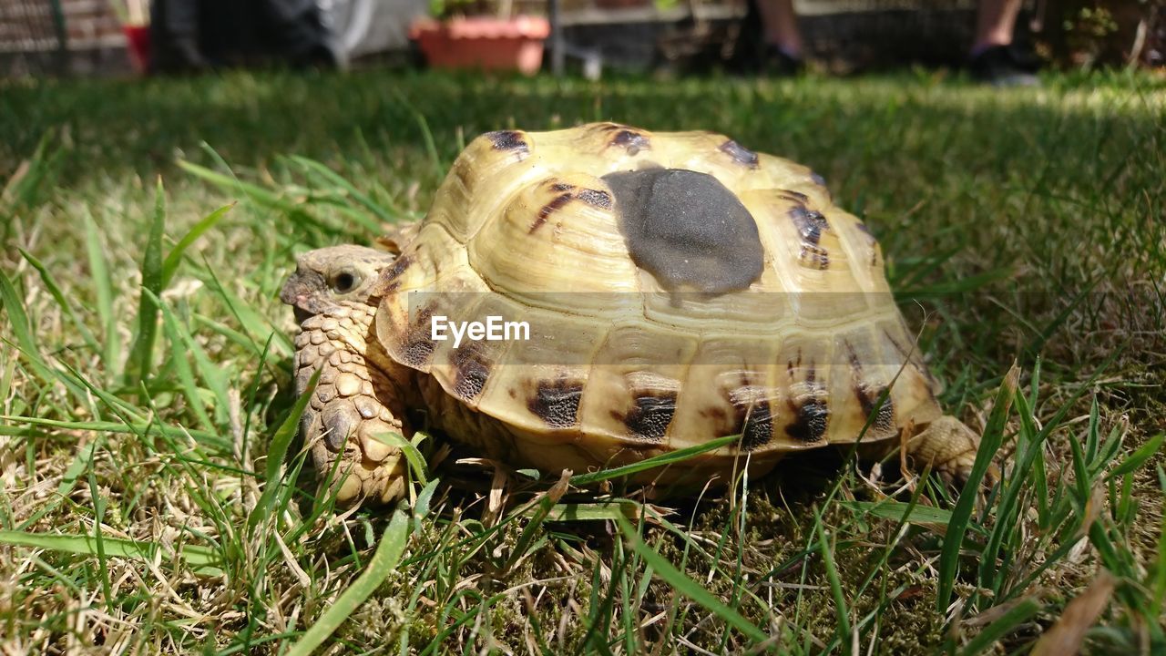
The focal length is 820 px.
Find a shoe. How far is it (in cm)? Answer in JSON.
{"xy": [1004, 66], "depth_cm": 206.1}
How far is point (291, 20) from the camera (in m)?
2.82
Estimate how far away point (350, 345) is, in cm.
77.5
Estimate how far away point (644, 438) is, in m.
0.68
